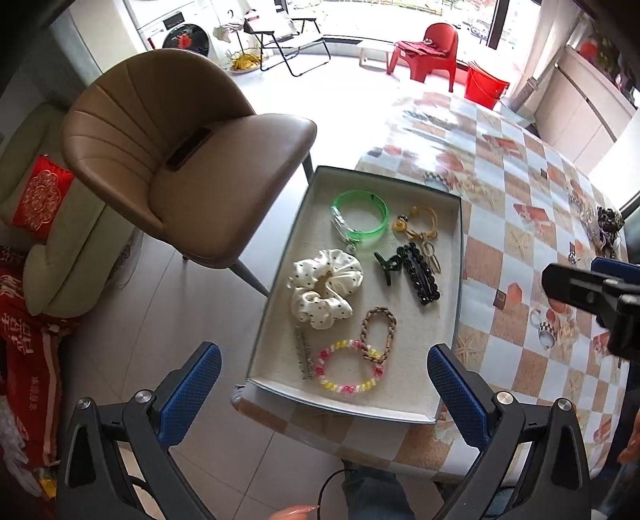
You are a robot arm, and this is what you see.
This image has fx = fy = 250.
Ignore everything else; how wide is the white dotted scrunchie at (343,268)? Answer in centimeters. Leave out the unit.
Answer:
6.8
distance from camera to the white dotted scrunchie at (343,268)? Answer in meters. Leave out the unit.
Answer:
0.281
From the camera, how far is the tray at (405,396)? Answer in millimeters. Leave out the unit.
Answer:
249
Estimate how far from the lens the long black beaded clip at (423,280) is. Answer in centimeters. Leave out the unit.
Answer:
28.3
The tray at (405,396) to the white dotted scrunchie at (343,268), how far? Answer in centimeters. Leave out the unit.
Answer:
16.7
